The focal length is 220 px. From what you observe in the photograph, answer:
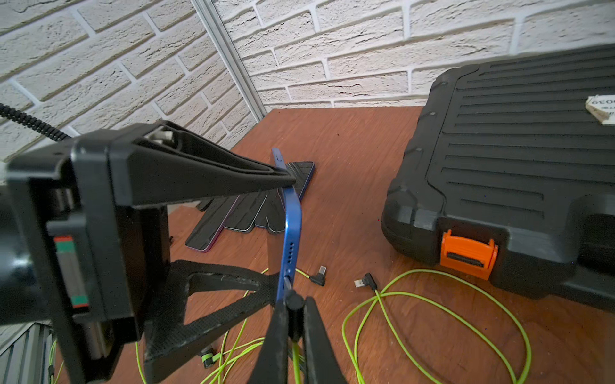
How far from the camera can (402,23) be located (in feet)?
1.156

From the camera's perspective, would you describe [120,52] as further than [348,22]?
Yes

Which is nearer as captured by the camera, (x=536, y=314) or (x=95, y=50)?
(x=536, y=314)

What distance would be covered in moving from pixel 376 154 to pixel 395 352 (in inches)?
10.56

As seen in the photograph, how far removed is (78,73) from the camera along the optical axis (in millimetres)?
434

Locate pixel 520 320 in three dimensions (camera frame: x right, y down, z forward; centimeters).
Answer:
(18.1, 10.0, 17.4)

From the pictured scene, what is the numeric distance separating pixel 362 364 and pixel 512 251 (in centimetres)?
14.8

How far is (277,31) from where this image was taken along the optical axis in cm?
50.9

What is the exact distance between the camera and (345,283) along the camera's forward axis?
248 mm

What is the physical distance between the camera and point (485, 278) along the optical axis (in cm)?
18.1

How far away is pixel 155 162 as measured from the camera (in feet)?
0.270

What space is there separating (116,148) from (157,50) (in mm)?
600

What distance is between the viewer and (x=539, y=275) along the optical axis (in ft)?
0.484

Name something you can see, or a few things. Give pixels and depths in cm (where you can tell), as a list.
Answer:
- held phone (291,229): 10.8 cm
- case (519,149): 18.6 cm
- plug (294,300): 8.6 cm
- flat phones (245,209)

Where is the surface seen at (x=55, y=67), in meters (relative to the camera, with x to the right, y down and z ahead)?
(-0.462, -0.215, 0.412)

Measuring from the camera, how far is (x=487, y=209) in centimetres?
16.6

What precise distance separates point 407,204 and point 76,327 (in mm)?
226

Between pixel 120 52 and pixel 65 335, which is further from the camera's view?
pixel 120 52
